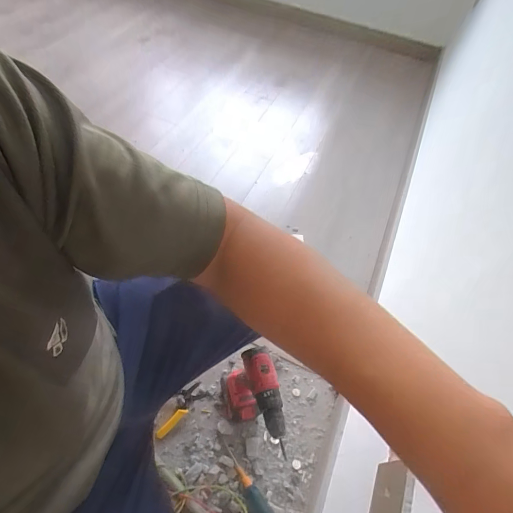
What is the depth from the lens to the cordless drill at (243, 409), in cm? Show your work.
Opposite edges: (264, 347), (285, 460)
Physical span parallel to the image plane ≈ 24.7 cm
Span in pixels = sqrt((285 - 264)^2 + (460 - 347)^2) = 115 px
Focal length ≈ 340 px
Distance from the camera = focal length * physical span / span in pixels = 340 * 24.7 / 115 = 73.0 cm
